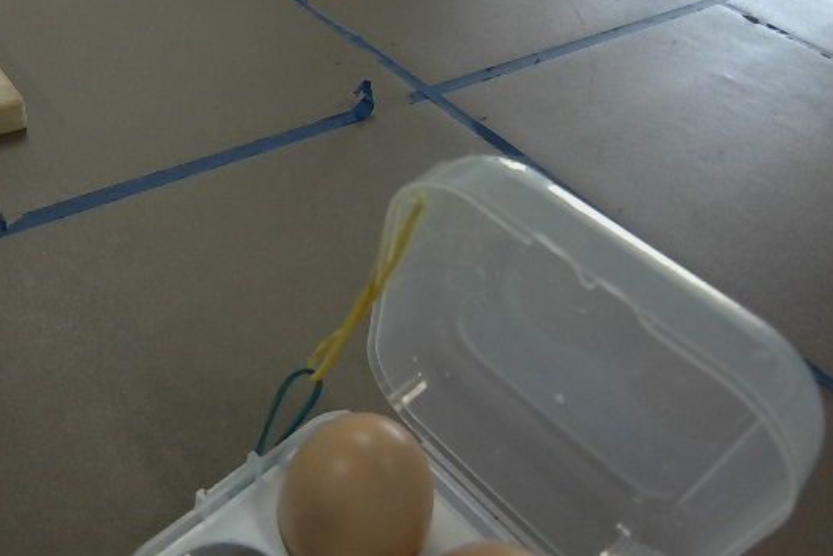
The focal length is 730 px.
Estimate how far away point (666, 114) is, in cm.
50.5
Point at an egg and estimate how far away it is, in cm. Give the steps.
Pixel: (355, 503)
Edges: (278, 497), (433, 497)
Span in pixels = 433 - 278 = 155 px
Actual span ≈ 4.2 cm
Distance from the camera = focal length * actual span / span in pixels = 730 * 4.2 / 155 = 19.8 cm
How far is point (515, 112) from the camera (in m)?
0.469
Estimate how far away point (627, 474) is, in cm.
21.1
